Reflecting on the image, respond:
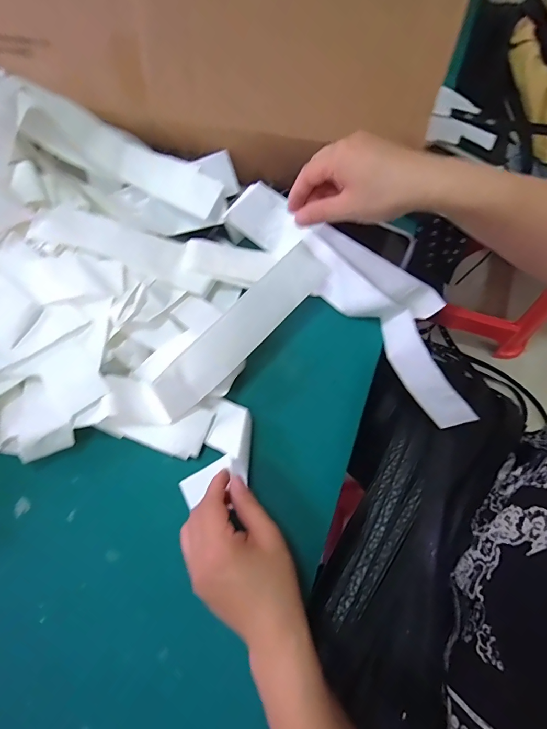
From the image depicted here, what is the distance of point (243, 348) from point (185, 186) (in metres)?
0.200

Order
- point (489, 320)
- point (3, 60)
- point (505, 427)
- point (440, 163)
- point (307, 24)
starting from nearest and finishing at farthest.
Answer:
point (440, 163) < point (307, 24) < point (3, 60) < point (505, 427) < point (489, 320)

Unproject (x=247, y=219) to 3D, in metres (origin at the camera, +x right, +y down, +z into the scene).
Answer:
(-0.029, -0.159, 0.451)

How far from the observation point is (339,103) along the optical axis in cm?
39.5

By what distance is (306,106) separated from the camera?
1.312 feet

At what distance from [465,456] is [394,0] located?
42.0cm

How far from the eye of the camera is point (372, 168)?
1.087 feet

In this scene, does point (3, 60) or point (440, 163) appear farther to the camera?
point (3, 60)

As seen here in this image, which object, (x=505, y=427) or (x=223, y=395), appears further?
(x=505, y=427)

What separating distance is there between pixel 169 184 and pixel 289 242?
0.146 metres

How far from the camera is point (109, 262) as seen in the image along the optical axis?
402 mm

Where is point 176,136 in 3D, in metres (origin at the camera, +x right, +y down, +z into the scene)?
(-0.106, -0.249, 0.449)

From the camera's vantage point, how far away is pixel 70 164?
450 mm

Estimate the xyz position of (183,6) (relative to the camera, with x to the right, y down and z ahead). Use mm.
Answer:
(-78, -312, 360)

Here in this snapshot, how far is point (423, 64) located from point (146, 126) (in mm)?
280

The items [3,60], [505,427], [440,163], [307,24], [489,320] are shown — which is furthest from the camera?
[489,320]

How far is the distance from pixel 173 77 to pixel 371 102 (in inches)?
7.49

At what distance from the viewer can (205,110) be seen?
0.413m

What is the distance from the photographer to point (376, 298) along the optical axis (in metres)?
0.418

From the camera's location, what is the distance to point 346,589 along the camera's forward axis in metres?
0.421

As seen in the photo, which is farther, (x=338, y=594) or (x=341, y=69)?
(x=338, y=594)

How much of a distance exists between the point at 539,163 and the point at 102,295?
774 mm

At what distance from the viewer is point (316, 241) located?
44.3cm
